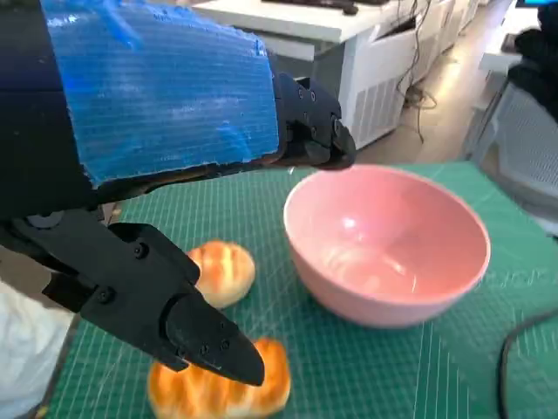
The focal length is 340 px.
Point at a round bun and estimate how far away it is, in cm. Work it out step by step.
Location: (221, 271)
Opposite edges: (210, 241), (237, 300)
Apparent size = sqrt((237 - 210)^2 + (300 - 241)^2) = 65 px
Actual size ≈ 6.9 cm
Depth = focal length * actual size / apparent size = 340 * 6.9 / 65 = 36.1 cm
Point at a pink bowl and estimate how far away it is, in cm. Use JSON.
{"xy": [387, 246], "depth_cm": 41.5}
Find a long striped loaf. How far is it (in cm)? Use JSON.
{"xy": [218, 386], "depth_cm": 25.7}
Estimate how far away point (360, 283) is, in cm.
38.2
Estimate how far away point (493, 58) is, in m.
0.988
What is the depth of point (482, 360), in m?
0.323
